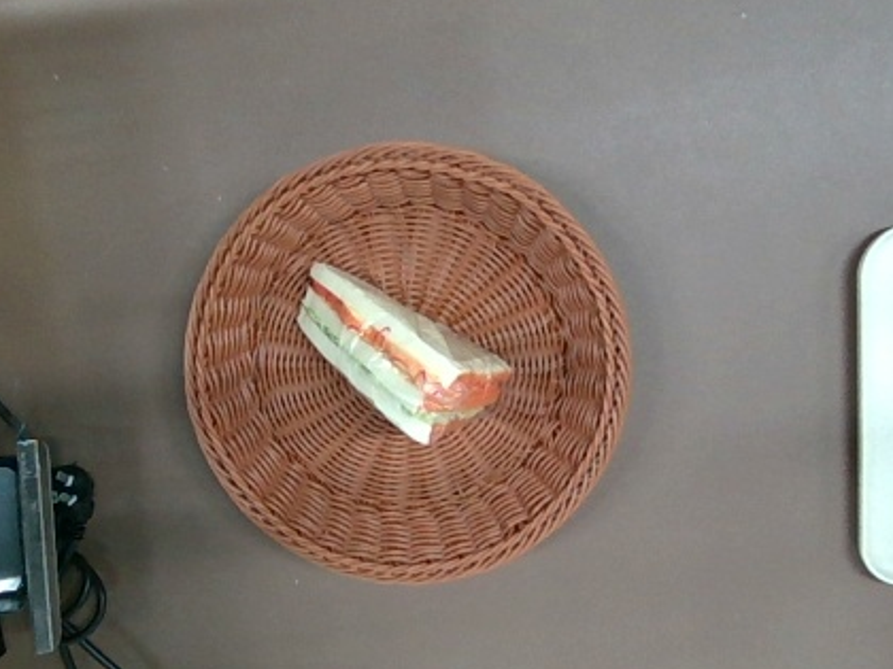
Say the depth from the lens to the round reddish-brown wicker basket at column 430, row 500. Close to 60.0 cm.
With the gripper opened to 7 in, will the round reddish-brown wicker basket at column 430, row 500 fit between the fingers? No
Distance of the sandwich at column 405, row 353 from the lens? It's about 48.6 cm away.
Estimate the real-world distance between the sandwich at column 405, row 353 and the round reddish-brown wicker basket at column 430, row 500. 15.2 cm or so.
